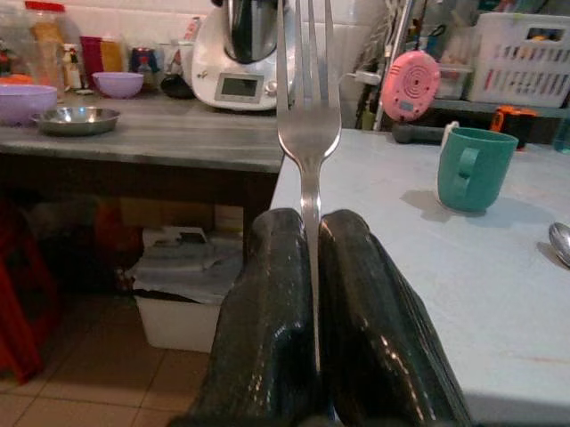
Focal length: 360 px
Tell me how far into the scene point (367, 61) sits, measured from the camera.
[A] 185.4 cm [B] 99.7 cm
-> B
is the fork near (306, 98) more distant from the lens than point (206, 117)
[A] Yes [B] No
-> B
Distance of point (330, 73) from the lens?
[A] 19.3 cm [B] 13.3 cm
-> B
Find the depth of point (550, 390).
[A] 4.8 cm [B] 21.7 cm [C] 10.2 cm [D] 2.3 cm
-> B
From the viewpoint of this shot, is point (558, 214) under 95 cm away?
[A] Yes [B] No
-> A
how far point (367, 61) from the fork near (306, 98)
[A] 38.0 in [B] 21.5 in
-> A
